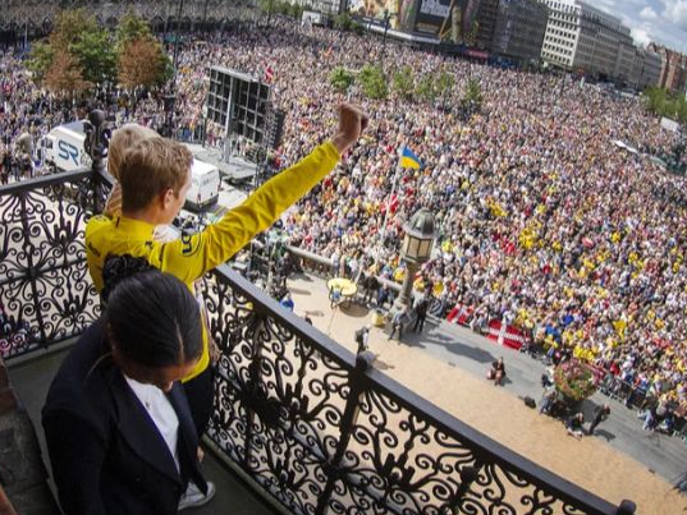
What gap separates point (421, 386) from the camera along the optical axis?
1352cm

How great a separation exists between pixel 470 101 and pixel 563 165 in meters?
18.3

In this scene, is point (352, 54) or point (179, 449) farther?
point (352, 54)

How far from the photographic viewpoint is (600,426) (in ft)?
45.3

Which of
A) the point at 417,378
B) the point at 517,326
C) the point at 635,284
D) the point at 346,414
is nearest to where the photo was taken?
the point at 346,414

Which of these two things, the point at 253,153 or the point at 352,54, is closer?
the point at 253,153

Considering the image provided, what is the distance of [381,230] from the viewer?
18540mm

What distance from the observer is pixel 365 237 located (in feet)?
65.2

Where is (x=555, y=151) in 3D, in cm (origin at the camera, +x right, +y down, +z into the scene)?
(1317, -659, 3574)

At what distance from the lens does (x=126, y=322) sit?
184cm

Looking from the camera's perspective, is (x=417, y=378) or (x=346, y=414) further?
(x=417, y=378)

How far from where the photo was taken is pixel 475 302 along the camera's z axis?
57.7ft

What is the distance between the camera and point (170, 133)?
2796cm

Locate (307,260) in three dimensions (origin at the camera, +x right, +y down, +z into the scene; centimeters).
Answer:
(-115, 8, 1829)

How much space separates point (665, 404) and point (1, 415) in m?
15.8

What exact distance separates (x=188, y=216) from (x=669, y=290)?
17.0 m

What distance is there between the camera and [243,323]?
3.37 metres

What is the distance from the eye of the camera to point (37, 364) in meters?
4.48

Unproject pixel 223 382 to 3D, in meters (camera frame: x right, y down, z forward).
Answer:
(-0.79, 0.82, 3.77)

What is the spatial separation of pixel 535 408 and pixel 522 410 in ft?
1.35

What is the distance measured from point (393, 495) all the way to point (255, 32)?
227 feet

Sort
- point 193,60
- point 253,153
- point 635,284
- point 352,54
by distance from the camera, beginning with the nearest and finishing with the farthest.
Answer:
1. point 635,284
2. point 253,153
3. point 193,60
4. point 352,54

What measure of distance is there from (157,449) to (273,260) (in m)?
14.4
